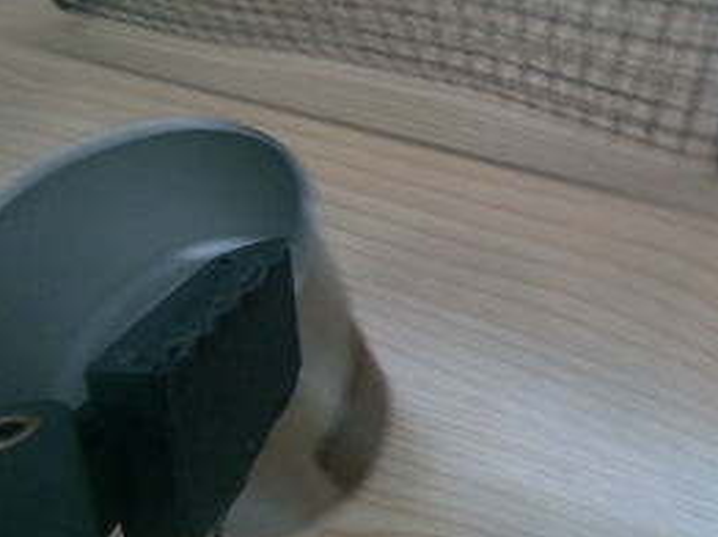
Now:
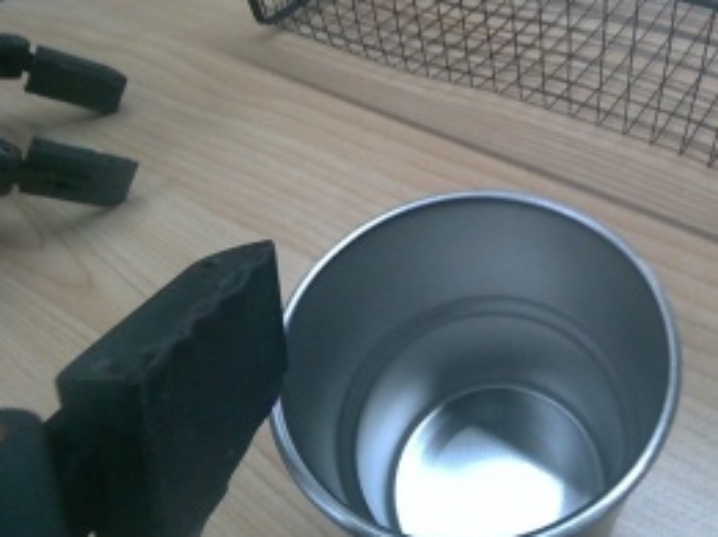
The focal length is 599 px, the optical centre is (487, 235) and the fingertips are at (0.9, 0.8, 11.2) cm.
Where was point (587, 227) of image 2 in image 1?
[257, 141]
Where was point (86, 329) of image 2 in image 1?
out of view
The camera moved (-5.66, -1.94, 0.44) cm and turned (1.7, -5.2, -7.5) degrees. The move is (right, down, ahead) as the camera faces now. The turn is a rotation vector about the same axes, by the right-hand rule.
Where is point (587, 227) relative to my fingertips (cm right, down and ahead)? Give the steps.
In image 1: (257, 141)
Lens distortion: small
Corrected for the turn = (257, 141) rotated by (-1.7, 5.2, 7.5) degrees = (331, 137)
Parallax in x = 331 - 587 = -256 px
Pixels from centre = 331 - 487 = -156 px
Depth = (focal length · move right - pixels from centre · move ahead) / parallax = (599 · (-5.66) - (-156) · 0.44) / (-256) = (-3390.34 - (-68.64)) / (-256) = -3321.7 / (-256) = 13.0 cm
Right of the camera = (x - centre x) · depth / focal length = (587 - 487) · 13.0 / 599 = 2.2 cm
Down from the camera = (y - centre y) · depth / focal length = (227 - 235) · 13.0 / 599 = -0.2 cm
From the fingertips = (right, down, depth) - fingertips = (2.2, -0.2, 13.0) - (0.9, 0.8, 11.2) = (1.3, -1.0, 1.8) cm
Would closing now pinch that exact spot? no
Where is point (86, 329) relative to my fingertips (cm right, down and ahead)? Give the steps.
In image 1: out of view, so can't triangulate
Depth ≈ 22.8 cm
Right of the camera = (x - centre x) · depth / focal length = (86 - 487) · 22.8 / 599 = -15.3 cm
Down from the camera = (y - centre y) · depth / focal length = (329 - 235) · 22.8 / 599 = 3.6 cm
From the fingertips = (right, down, depth) - fingertips = (-15.3, 3.6, 22.8) - (0.9, 0.8, 11.2) = (-16.2, 2.8, 11.6) cm
Would closing now pinch that exact spot? no
